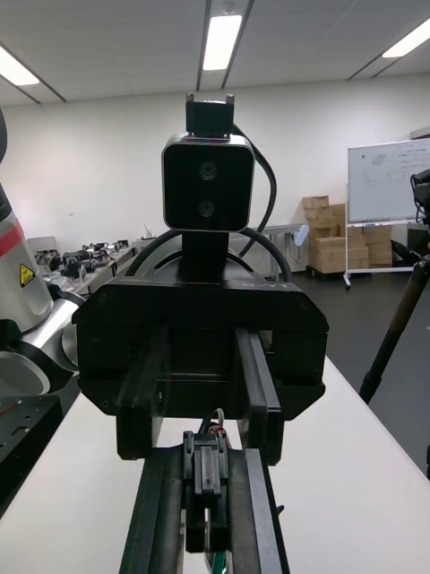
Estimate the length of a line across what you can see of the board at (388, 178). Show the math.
Actual span ≈ 84.3 cm
Endpoints: (388, 143), (388, 220)
Span in pixels = 220 - 143 = 77 px
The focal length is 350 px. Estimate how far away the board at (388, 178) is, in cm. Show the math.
Depth = focal length × actual span / span in pixels = 350 × 84.3 / 77 = 383.2 cm
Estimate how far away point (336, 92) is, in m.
4.677
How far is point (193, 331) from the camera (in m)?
0.163
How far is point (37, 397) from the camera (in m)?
2.110
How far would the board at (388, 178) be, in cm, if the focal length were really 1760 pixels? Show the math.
Depth = focal length × actual span / span in pixels = 1760 × 84.3 / 77 = 1926.9 cm
